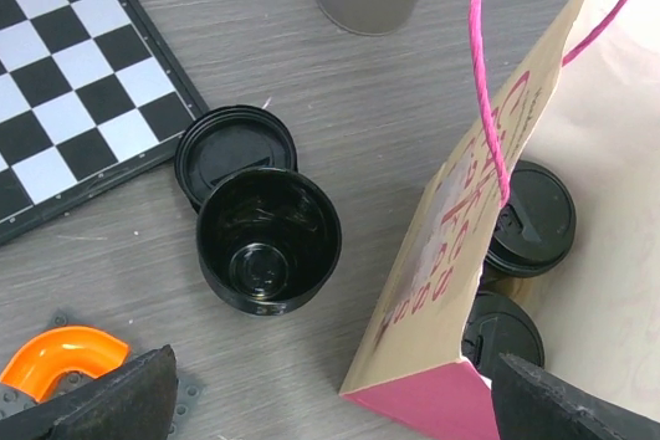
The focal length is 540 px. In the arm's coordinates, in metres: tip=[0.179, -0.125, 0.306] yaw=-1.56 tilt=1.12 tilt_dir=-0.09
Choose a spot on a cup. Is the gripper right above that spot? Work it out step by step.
Cup: at (266, 225)
Going straight down, the gripper lands at: (261, 407)
Offset right in the picture ≈ -0.005 m
Offset up in the picture ≈ 0.131 m
Picture right, in the arm's axes = (cos(yaw), sin(yaw)) = (cos(-1.56), sin(-1.56)) = (0.011, -1.000)
Picture up, in the arm's axes = (-sin(yaw), cos(yaw)) = (1.000, 0.011)
Move = offset right × picture right + offset up × picture up = -0.005 × (0.011, -1.000) + 0.131 × (1.000, 0.011) = (0.131, 0.006) m
New position = tip + move = (0.179, -0.125) + (0.131, 0.006) = (0.310, -0.119) m
Length of the move = √(0.131² + 0.006²) = 0.131 m
Lined up (within 0.02 m)? 0.131 ≥ 0.02, so no
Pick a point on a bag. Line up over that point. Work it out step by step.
Bag: at (654, 111)
Going straight down, the gripper lands at: (261, 407)
Offset right in the picture ≈ 0.209 m
Offset up in the picture ≈ 0.164 m
Picture right, in the arm's axes = (cos(yaw), sin(yaw)) = (cos(-1.56), sin(-1.56)) = (0.011, -1.000)
Picture up, in the arm's axes = (-sin(yaw), cos(yaw)) = (1.000, 0.011)
Move = offset right × picture right + offset up × picture up = 0.209 × (0.011, -1.000) + 0.164 × (1.000, 0.011) = (0.166, -0.207) m
New position = tip + move = (0.179, -0.125) + (0.166, -0.207) = (0.345, -0.332) m
Length of the move = √(0.166² + (-0.207)²) = 0.265 m
Lined up already (within 0.02 m)? 0.265 ≥ 0.02, so no
